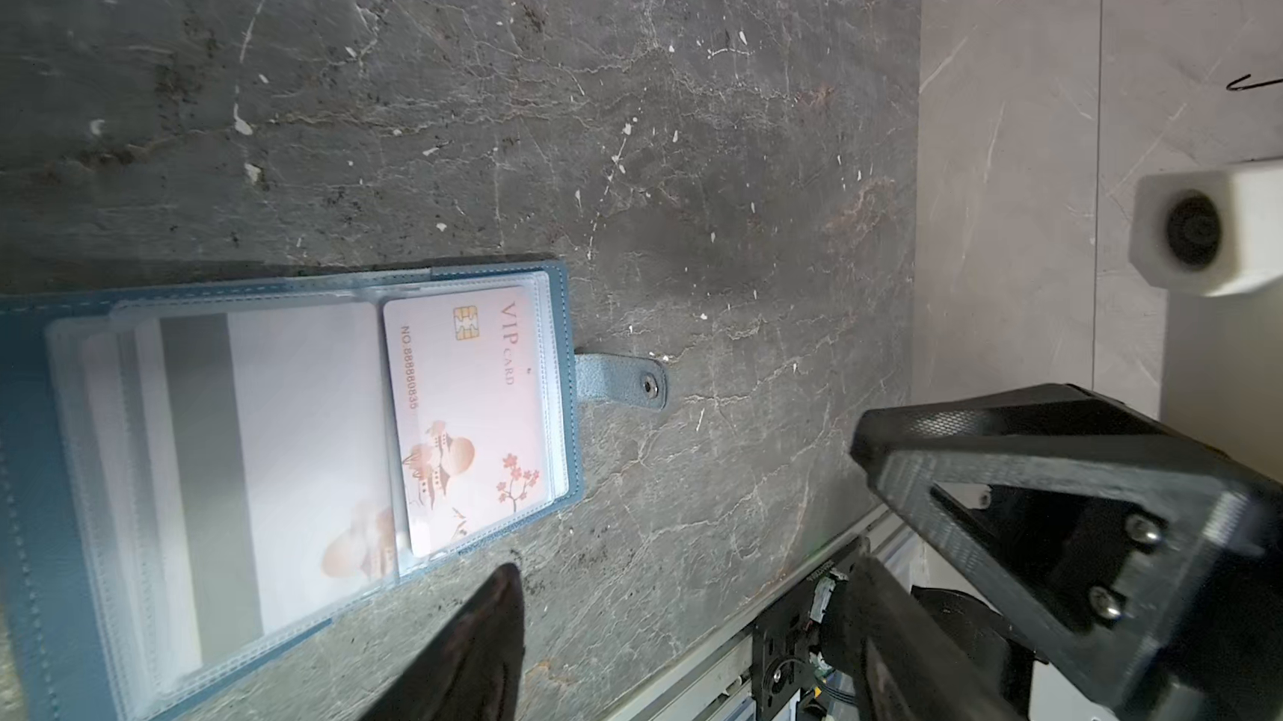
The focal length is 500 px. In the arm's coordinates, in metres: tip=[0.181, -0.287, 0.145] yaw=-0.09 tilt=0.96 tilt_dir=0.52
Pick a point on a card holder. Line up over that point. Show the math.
Card holder: pixel (303, 435)
Where the gripper would land: (408, 476)
Offset right in the image ≈ -0.030 m
Offset up in the image ≈ 0.017 m
Image right, in the arm's axes = (cos(yaw), sin(yaw)) = (cos(-0.09), sin(-0.09)) = (0.996, -0.090)
Image up, in the arm's axes = (-sin(yaw), cos(yaw)) = (0.090, 0.996)
Move = offset right × image right + offset up × image up = -0.030 × (0.996, -0.090) + 0.017 × (0.090, 0.996) = (-0.028, 0.020) m
Goal = tip + move = (0.181, -0.287) + (-0.028, 0.020) = (0.153, -0.267) m
Length of the move = √((-0.028)² + 0.020²) = 0.034 m
Lined up to begin with (within 0.02 m)? 0.034 ≥ 0.02, so no
